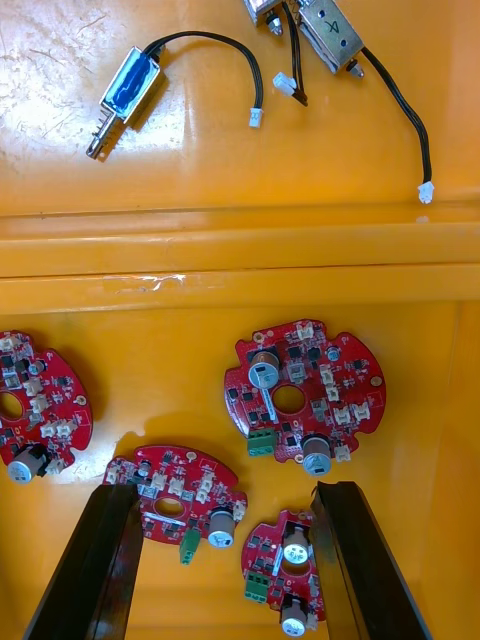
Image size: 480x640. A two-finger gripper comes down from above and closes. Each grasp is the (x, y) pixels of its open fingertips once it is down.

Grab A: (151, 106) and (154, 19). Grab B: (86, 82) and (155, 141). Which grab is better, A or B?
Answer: B

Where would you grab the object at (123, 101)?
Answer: [[89, 85], [153, 136]]

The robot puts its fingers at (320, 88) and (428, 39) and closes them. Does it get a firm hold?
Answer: No

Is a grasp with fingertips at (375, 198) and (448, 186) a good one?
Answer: Yes

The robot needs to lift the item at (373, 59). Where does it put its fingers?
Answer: [[387, 145], [437, 112]]

